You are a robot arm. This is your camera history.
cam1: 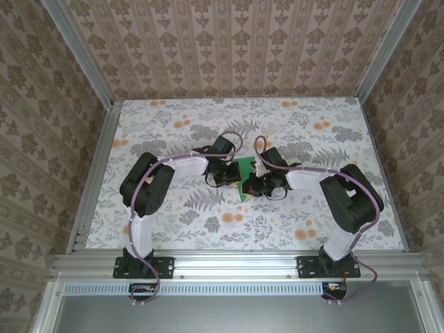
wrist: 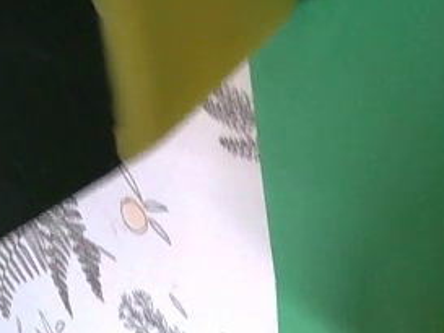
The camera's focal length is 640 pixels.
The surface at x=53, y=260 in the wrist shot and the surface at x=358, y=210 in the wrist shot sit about ten centimetres from each other.
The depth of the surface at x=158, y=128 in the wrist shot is seven centimetres.
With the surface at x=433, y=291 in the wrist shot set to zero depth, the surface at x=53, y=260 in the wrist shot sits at eight centimetres.
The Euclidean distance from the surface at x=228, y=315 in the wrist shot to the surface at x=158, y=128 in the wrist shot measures seven centimetres.
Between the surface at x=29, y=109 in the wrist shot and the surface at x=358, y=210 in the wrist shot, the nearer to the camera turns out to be the surface at x=29, y=109 in the wrist shot.
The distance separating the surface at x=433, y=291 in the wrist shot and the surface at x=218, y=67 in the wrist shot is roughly five centimetres.
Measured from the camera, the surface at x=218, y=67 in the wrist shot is seven centimetres away.
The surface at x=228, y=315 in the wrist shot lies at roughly thirteen centimetres from the camera.
